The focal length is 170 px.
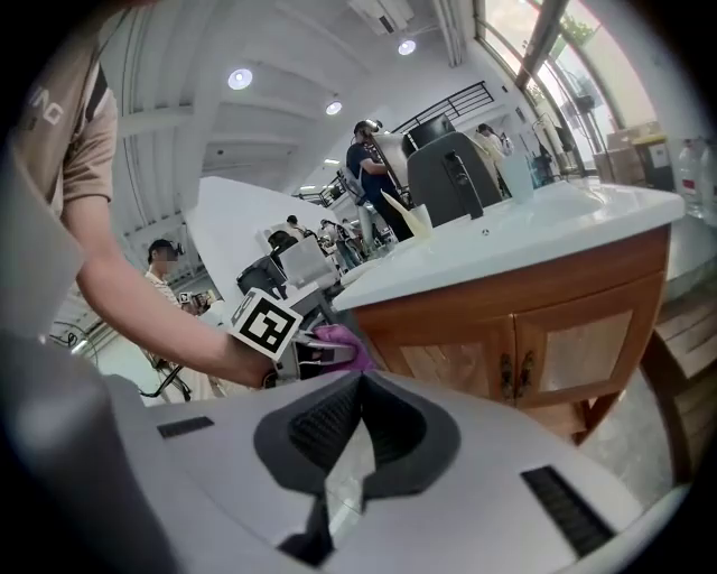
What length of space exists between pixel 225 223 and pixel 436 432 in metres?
3.800

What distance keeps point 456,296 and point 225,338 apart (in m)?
0.324

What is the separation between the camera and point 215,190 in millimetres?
2507

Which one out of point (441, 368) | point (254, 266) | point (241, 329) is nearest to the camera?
point (241, 329)

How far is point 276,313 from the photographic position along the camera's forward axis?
19.3cm

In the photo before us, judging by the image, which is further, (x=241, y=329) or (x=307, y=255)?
(x=307, y=255)

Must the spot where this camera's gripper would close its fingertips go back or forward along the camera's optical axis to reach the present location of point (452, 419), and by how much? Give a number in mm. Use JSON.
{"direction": "back", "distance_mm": 55}

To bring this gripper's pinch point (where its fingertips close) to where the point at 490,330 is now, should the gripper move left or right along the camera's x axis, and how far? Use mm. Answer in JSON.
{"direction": "right", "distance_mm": 205}

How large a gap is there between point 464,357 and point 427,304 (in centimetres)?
13.4

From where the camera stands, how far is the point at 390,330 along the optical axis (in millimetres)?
328

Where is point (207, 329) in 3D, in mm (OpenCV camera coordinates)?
(-214, 55, 183)

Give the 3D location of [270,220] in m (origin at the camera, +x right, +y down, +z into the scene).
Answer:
(-2.085, -1.583, 3.431)

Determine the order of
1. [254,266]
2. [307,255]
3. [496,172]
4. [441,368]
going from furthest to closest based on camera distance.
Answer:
[254,266]
[307,255]
[496,172]
[441,368]

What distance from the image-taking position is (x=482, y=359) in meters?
0.254

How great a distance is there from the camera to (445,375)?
32.4 cm

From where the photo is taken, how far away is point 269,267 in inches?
79.48

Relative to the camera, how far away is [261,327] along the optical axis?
18.1 cm

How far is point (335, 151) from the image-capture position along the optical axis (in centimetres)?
507.9

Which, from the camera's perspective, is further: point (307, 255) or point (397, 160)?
point (307, 255)

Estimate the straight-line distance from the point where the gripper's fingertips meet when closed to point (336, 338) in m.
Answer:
0.180

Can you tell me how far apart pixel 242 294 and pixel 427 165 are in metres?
2.896

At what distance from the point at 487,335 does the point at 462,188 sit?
15.34 inches

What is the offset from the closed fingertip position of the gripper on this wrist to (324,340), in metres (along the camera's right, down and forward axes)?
(-0.056, 0.033, 0.169)

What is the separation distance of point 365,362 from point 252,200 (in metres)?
4.399

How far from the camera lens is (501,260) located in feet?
0.529

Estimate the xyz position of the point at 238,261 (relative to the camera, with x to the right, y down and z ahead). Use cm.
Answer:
(-215.2, -48.3, 253.9)
